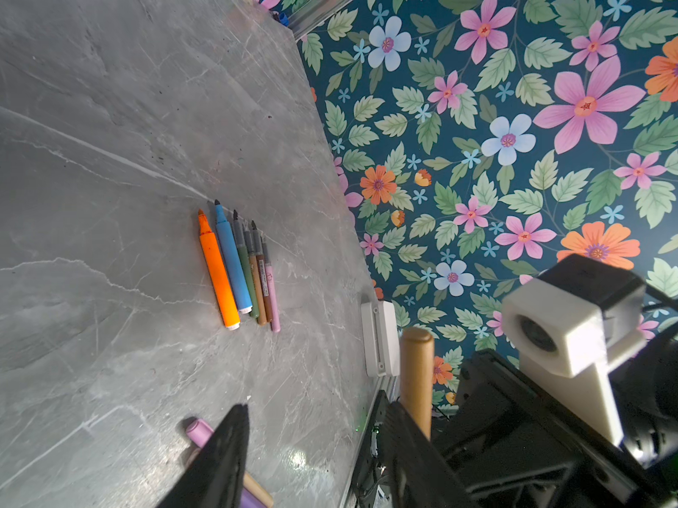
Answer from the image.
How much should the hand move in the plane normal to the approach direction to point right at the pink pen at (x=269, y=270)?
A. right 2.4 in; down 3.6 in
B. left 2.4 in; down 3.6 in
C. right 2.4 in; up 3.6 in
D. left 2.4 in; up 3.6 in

B. left 2.4 in; down 3.6 in

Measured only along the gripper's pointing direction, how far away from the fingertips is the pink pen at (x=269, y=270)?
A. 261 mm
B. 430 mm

A. 261 mm

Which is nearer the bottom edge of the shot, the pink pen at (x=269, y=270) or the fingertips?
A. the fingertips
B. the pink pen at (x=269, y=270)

A. the fingertips

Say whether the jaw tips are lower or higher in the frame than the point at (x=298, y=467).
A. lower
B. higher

B. higher

